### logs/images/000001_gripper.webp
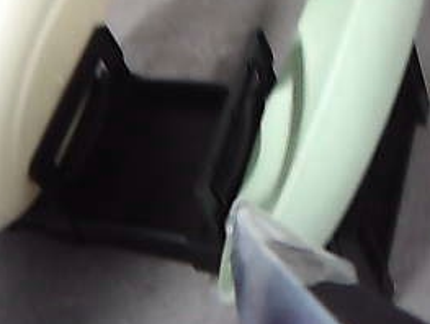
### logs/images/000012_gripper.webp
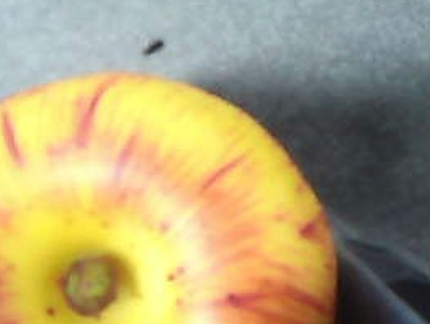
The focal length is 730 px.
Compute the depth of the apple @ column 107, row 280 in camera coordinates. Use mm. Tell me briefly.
Looks like 90 mm.
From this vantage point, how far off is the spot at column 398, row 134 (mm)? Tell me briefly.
Maybe 156 mm.
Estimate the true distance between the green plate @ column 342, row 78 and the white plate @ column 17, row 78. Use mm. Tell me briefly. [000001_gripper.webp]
About 159 mm, straight-line.
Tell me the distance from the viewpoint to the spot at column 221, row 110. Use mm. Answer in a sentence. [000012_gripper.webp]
The spot at column 221, row 110 sits about 99 mm away.
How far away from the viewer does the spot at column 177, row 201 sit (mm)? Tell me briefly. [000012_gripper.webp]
92 mm.
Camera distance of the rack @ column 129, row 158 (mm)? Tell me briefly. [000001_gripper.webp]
About 463 mm.
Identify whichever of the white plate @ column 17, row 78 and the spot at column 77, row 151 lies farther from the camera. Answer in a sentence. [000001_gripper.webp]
That would be the spot at column 77, row 151.
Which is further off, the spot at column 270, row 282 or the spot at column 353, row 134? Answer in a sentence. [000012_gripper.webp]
The spot at column 353, row 134 is more distant.
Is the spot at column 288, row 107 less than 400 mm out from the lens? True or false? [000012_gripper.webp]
True
